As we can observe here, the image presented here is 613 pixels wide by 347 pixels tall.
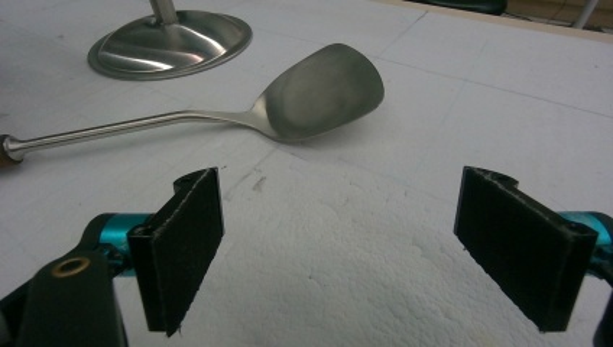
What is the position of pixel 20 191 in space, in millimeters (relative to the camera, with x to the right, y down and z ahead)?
(-151, 10, 165)

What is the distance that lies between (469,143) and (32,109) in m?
0.292

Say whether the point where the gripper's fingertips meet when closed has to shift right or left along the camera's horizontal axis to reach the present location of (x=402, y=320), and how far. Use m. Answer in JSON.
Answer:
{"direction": "right", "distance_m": 0.026}

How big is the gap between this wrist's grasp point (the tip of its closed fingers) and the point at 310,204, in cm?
4.1

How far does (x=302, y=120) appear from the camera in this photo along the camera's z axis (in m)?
0.184

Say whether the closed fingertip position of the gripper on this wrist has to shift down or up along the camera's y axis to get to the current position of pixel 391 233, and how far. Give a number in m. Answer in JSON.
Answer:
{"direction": "down", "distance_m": 0.020}

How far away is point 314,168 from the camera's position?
0.170 metres

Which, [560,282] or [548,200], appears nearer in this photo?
[560,282]

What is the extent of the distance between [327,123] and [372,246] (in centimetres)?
7.6

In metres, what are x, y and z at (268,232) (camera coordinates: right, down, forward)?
(-0.017, 0.027, 0.141)

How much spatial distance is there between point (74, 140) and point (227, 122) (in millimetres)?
89

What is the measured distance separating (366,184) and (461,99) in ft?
0.352

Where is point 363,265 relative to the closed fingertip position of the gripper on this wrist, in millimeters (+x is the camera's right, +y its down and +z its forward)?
(15, 31, 16)

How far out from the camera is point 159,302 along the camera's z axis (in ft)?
0.210

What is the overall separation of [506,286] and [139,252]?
83 mm

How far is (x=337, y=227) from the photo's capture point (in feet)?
0.465

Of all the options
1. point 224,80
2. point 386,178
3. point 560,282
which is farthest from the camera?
point 224,80

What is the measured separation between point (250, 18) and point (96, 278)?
0.338 meters

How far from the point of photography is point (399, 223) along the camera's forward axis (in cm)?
14.2

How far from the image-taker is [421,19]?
31.8cm

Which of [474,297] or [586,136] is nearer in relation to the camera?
[474,297]

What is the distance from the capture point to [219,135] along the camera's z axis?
19.3 cm

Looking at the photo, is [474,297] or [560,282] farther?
[474,297]

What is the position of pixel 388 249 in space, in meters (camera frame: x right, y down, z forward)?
(0.035, 0.032, 0.133)

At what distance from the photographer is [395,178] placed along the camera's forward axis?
0.162m

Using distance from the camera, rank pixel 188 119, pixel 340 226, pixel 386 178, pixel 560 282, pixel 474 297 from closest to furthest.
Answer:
1. pixel 560 282
2. pixel 474 297
3. pixel 340 226
4. pixel 386 178
5. pixel 188 119

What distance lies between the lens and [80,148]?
0.618 feet
